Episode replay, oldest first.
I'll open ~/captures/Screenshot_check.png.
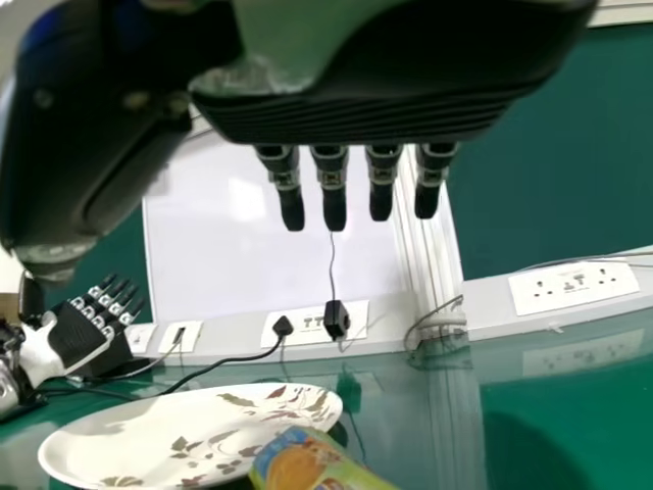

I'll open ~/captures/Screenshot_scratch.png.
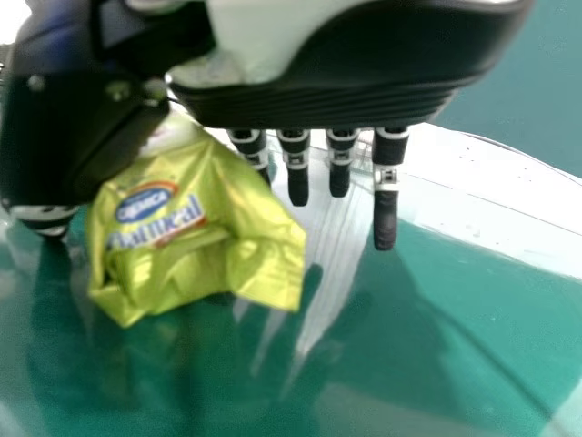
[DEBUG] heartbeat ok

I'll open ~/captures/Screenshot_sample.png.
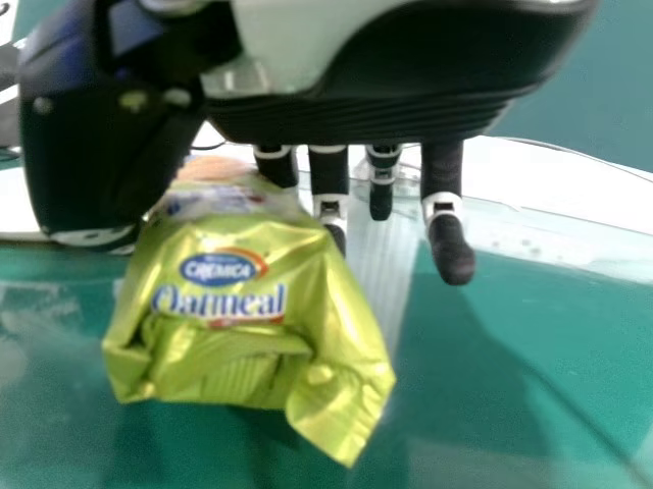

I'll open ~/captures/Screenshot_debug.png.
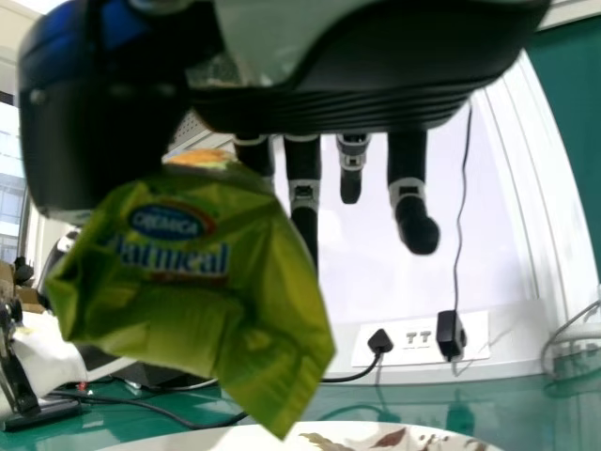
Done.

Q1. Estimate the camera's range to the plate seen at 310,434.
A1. roughly 27.4 cm

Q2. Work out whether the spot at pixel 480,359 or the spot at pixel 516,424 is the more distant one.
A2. the spot at pixel 480,359

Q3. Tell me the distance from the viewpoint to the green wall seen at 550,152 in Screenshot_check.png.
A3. roughly 63.8 cm

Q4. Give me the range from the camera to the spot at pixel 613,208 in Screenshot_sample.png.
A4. roughly 52.0 cm

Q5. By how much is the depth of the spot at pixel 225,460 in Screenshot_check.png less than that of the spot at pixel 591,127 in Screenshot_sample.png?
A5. 30.2 cm

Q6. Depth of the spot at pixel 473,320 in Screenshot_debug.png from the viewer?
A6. roughly 47.9 cm

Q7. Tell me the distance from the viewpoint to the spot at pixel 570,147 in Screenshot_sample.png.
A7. roughly 58.0 cm

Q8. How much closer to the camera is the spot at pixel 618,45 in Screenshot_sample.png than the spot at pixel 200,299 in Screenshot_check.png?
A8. 33.4 cm

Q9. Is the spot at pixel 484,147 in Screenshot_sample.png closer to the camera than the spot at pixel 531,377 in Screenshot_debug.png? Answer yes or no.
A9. no

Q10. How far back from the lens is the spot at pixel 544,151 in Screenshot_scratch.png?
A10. roughly 56.6 cm

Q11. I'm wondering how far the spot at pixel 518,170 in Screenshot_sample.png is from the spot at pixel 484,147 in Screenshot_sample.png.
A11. roughly 6.8 cm

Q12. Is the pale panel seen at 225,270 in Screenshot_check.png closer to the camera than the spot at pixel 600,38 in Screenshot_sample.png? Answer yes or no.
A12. no

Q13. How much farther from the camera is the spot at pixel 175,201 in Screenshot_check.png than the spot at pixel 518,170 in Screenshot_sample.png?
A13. 32.1 cm

